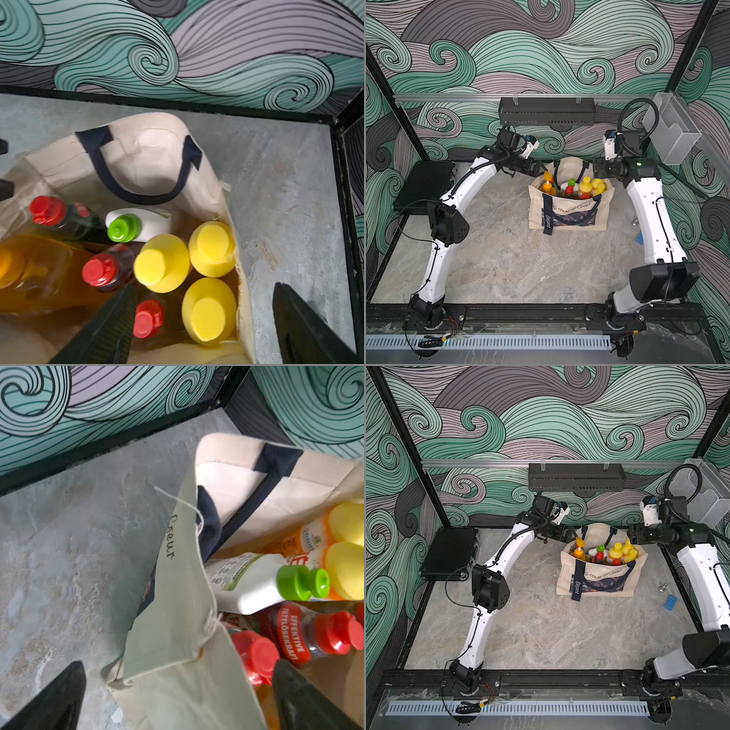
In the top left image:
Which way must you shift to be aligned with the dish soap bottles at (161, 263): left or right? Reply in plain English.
Left, judging by the image.

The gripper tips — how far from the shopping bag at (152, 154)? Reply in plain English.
roughly 0.248 m

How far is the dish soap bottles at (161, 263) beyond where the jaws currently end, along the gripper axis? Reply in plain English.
0.061 m forward.

